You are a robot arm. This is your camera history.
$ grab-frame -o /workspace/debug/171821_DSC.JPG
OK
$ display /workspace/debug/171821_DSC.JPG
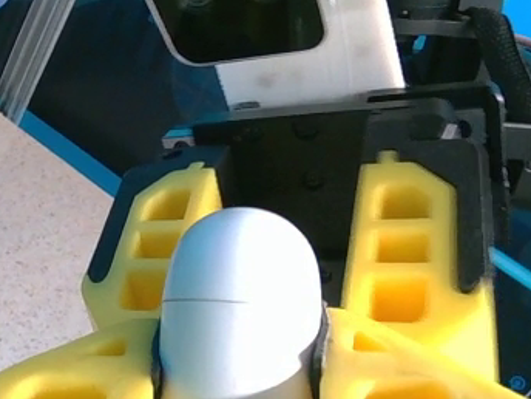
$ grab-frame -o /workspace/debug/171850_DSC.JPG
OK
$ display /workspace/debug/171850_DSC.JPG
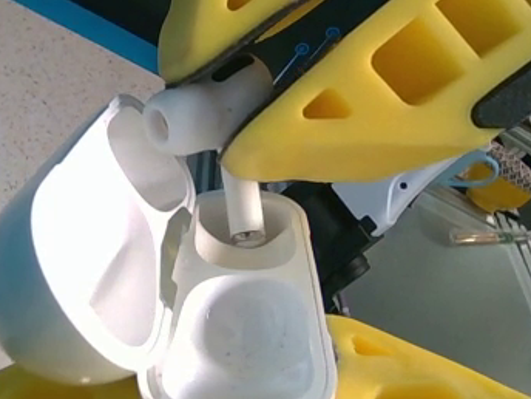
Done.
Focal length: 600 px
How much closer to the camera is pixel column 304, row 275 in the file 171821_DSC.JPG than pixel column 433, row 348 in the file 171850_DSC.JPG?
61.0 cm
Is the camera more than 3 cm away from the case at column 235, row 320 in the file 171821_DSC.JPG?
yes
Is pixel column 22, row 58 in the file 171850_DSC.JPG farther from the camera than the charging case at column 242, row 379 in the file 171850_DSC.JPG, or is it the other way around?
pixel column 22, row 58 in the file 171850_DSC.JPG
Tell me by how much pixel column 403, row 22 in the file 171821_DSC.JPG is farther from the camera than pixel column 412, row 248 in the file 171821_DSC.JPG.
9.1 cm
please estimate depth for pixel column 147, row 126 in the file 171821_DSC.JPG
84.4 cm
